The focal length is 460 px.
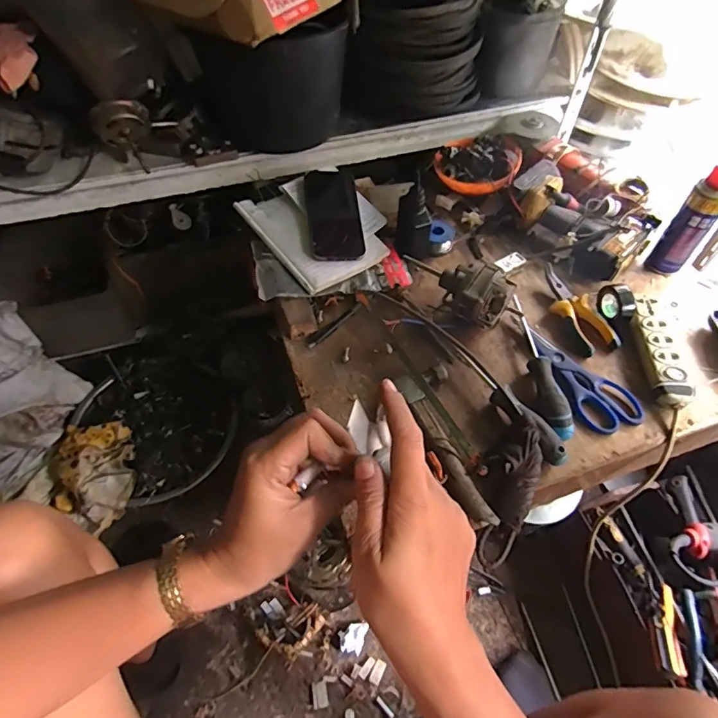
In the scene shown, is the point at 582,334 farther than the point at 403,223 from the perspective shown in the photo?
No

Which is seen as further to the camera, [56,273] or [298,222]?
[56,273]

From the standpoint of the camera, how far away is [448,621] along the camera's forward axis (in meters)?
0.260

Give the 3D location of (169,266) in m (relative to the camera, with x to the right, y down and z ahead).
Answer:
(-0.361, -0.175, 0.881)

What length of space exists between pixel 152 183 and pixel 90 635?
27.01 inches

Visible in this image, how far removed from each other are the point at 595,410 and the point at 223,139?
697 mm

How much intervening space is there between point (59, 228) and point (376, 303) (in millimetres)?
729

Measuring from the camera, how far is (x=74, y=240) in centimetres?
99.7

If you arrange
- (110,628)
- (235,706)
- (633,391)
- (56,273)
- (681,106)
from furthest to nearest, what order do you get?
(56,273)
(681,106)
(235,706)
(633,391)
(110,628)

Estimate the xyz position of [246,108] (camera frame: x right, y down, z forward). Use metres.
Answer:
(-0.175, -0.390, 0.723)

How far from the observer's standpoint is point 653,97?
86.3 centimetres

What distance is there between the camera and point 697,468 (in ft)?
2.501

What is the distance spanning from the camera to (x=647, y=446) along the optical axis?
0.564 meters

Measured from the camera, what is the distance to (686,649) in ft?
1.995

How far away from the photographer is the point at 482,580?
0.775m

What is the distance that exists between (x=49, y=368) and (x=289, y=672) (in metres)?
0.691

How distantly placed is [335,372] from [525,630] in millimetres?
509

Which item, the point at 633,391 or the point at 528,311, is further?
the point at 528,311

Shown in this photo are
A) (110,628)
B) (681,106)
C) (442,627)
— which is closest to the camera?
(442,627)

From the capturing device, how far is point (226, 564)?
0.969ft

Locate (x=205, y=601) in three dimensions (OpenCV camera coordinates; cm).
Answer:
(-9.9, 15.5, 29.7)

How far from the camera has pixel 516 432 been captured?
1.756 ft

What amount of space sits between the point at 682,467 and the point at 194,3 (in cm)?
94.3
